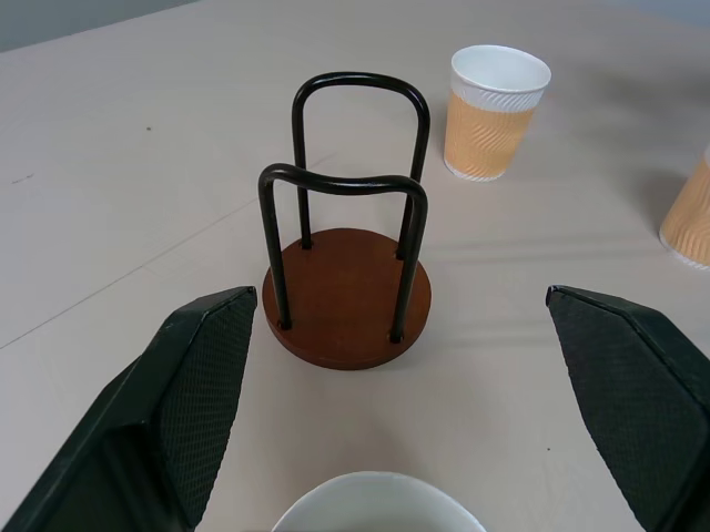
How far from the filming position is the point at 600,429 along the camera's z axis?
0.082m

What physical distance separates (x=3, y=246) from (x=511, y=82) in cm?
40.4

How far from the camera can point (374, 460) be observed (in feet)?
0.717

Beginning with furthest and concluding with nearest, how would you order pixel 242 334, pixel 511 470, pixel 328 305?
1. pixel 328 305
2. pixel 511 470
3. pixel 242 334

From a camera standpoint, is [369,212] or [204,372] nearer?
[204,372]

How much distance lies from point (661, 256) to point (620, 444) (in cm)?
29.7

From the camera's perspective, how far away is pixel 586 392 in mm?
87

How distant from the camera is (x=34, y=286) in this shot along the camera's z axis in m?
0.291

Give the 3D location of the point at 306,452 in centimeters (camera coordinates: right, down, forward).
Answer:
(-2.5, 9.3, 22.0)

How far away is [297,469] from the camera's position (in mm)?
215

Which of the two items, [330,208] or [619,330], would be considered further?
[330,208]

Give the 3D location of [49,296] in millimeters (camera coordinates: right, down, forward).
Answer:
(-203, 19, 285)

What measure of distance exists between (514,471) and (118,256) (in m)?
0.286

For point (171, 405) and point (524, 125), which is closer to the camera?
point (171, 405)

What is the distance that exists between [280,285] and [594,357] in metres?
0.158

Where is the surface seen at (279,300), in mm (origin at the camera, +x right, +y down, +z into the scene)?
(-40, 17, 230)

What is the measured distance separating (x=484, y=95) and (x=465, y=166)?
0.213 ft

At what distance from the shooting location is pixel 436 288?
0.288 metres

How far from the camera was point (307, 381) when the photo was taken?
245 mm

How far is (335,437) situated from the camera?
225 millimetres

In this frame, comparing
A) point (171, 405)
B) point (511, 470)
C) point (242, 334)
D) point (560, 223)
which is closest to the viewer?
point (171, 405)

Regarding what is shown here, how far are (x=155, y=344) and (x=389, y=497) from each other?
0.326 ft

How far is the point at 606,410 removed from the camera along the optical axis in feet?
0.262
